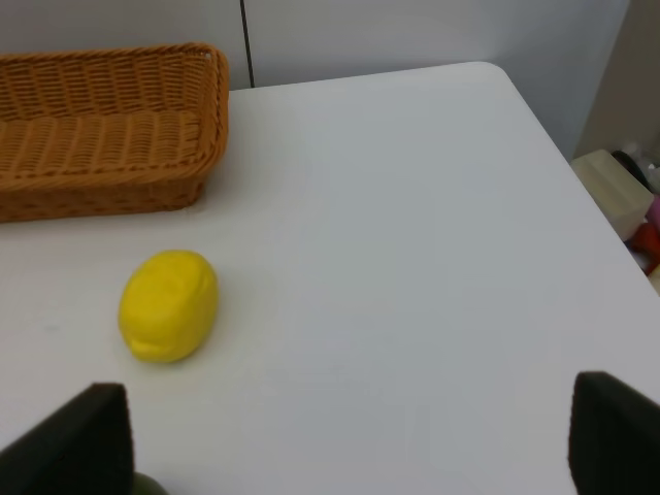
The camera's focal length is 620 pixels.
- the lemon est. width: 6.6 cm
